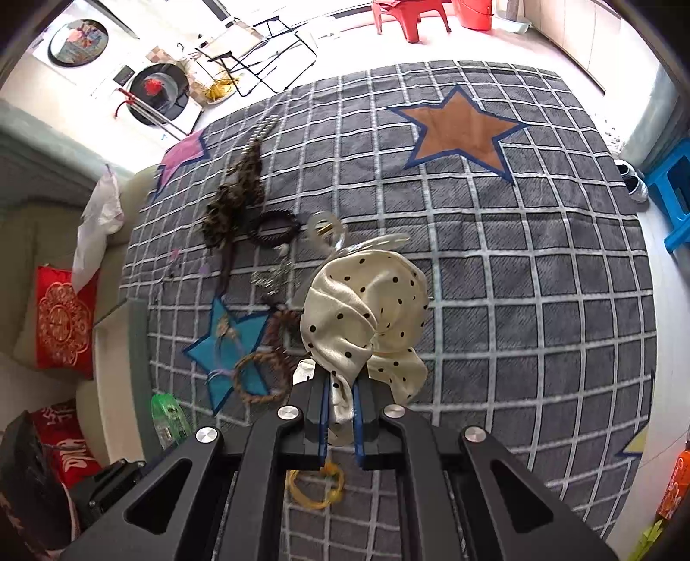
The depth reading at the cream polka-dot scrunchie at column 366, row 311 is 10.1 centimeters.
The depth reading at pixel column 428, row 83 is 23.9 centimeters.
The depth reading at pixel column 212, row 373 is 25.1 centimeters.
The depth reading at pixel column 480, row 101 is 20.9 centimeters.
